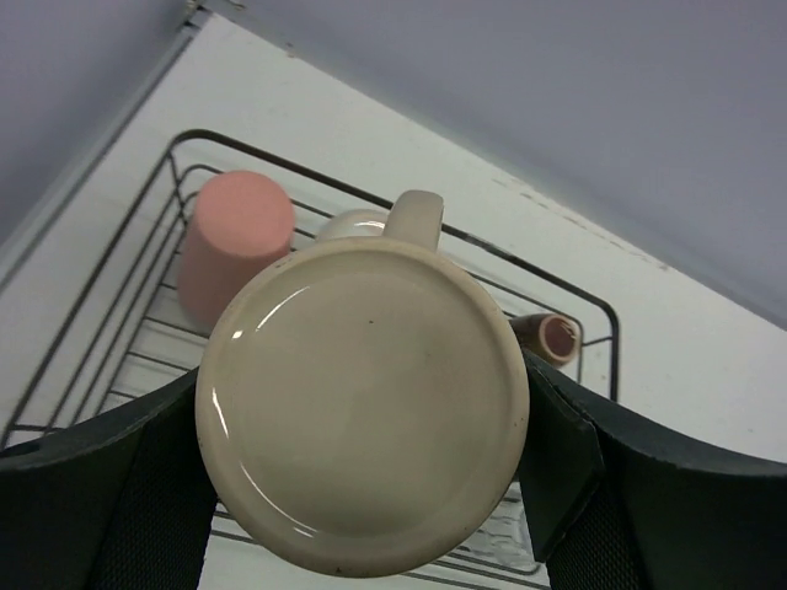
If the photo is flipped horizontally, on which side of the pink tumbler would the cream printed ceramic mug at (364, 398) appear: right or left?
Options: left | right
left
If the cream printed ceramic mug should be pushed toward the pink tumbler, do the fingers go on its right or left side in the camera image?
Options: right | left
right
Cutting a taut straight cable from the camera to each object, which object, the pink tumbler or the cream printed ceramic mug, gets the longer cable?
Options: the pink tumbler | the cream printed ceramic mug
the pink tumbler
